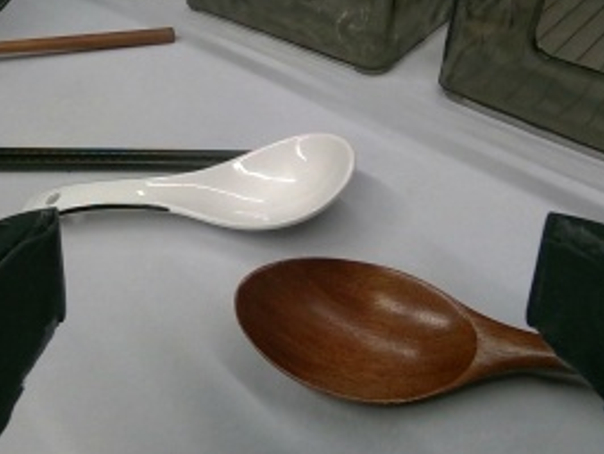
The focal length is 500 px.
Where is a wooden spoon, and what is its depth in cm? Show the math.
Position in the image: (366, 330)
Opposite edges: (234, 300), (520, 372)
Span in the image = sqrt((520 - 234)^2 + (372 - 300)^2) = 295 px
Real span ≈ 7.6 cm
Depth = focal length * real span / span in the image = 500 * 7.6 / 295 = 12.9 cm
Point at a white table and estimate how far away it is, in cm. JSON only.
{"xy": [139, 368], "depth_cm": 14.8}
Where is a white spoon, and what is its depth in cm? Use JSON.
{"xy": [219, 182], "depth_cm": 18.4}
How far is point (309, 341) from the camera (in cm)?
13.4
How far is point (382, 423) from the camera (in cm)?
12.7
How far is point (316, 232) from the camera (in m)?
0.174
